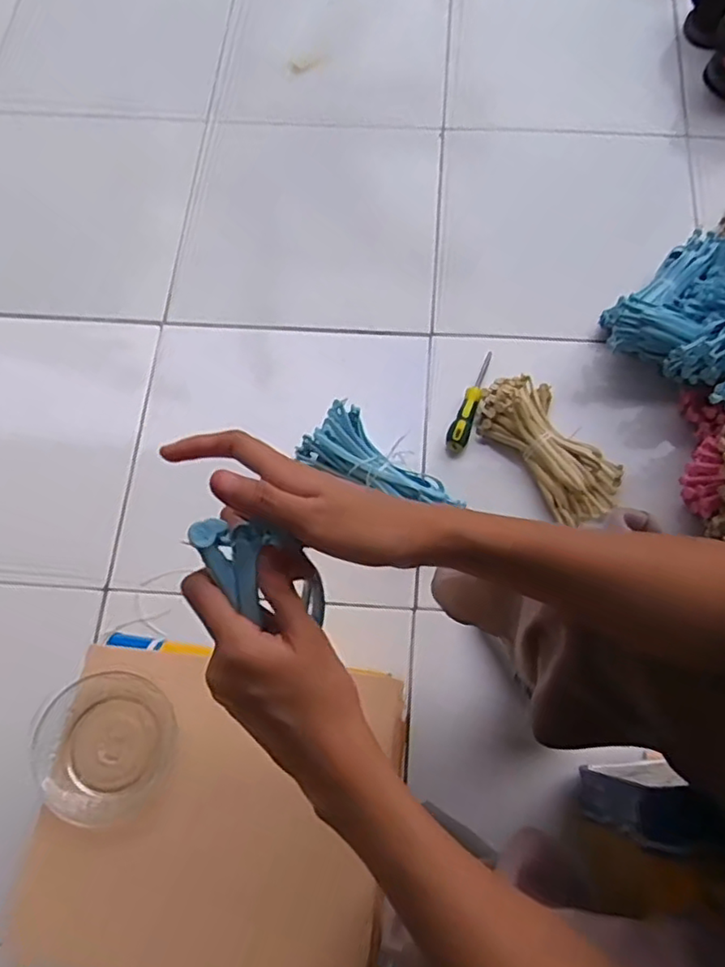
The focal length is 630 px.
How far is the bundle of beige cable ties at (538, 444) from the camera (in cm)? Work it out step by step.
Opposite edges: (490, 384), (609, 513)
True span ~ 23.2 cm
Span in pixels = sqrt((609 - 490)**2 + (513 - 384)**2) = 176 px
Depth = focal length * true span / span in pixels = 630 * 23.2 / 176 = 83.0 cm
